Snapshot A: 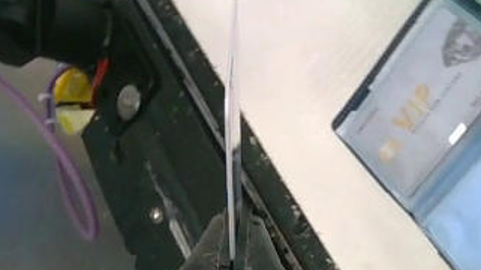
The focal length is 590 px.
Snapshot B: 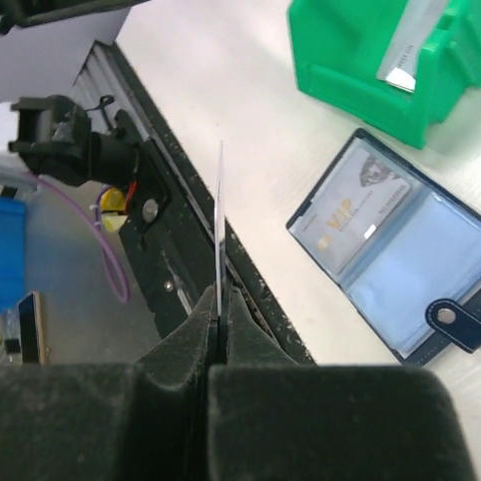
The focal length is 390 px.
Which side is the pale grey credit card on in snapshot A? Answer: Right.
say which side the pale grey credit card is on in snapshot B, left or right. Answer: Right.
